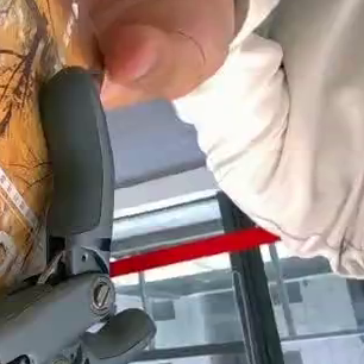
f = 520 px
Query: camera to the point at (182,219) longer than camera to the point at (124,143)?
Result: yep
Query: Between the point at (124,143) and the point at (128,118), how far is it? Measure in feet. Round it. Digits only.
Result: 1
Query: Let me check the distance from the point at (118,137) to the point at (232,216). Measure in feet. Round it. Digits only.
Result: 4
Query: What's the depth to the point at (183,356)? Measure in feet. Round it. Digits only.
Result: 12
Query: how far away is the point at (118,137) from the camera in this shot
Measure in feet. Round it. Digits only.
Result: 9
Query: Identify whichever of the point at (128,118) and the point at (232,216) lies farther from the camera.
Result: point at (232,216)
